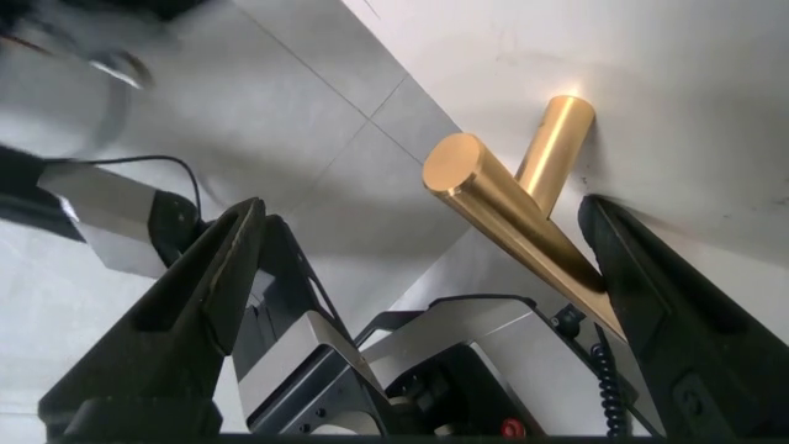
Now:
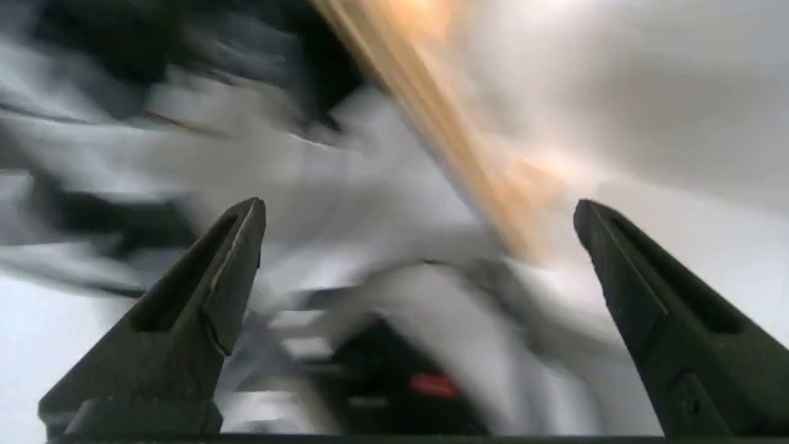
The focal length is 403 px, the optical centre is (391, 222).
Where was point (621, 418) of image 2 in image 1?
out of view
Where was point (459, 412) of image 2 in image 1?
out of view
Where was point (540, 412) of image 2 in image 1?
out of view
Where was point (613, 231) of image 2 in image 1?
on the gripper
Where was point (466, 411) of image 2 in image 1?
out of view
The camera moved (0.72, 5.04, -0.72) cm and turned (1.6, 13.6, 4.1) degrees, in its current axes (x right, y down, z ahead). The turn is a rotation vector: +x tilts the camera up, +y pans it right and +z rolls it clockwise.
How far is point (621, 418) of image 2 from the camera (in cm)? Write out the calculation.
In image 1: out of view, so can't triangulate
Depth by eye ≈ 57.0 cm
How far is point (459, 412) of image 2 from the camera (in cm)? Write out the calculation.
In image 1: out of view, so can't triangulate
Depth by eye ≈ 49.5 cm
